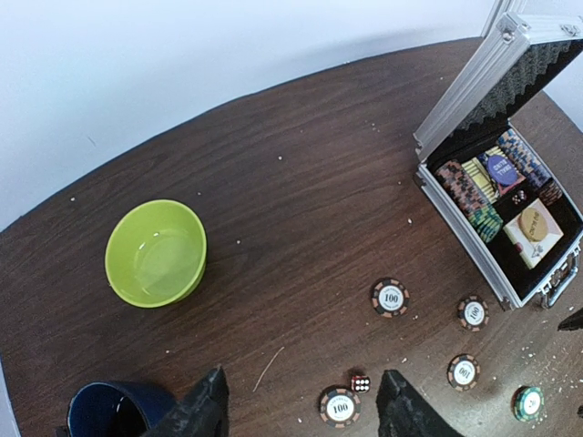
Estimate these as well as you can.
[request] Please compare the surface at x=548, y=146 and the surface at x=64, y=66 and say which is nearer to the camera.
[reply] surface at x=64, y=66
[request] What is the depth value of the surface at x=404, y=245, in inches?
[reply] 13.2
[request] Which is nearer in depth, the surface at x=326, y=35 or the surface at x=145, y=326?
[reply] surface at x=145, y=326
